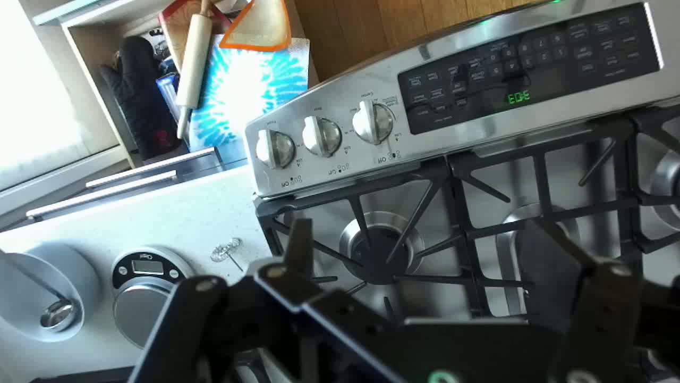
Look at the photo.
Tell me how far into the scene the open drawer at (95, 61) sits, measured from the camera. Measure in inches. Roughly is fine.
45

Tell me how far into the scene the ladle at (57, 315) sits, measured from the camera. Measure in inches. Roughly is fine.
27

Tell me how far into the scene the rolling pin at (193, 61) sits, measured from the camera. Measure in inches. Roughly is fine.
43

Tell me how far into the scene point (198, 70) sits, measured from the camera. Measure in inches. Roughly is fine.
43

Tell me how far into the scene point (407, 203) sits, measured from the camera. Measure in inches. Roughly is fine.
22

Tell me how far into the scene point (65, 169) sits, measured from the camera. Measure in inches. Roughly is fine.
43

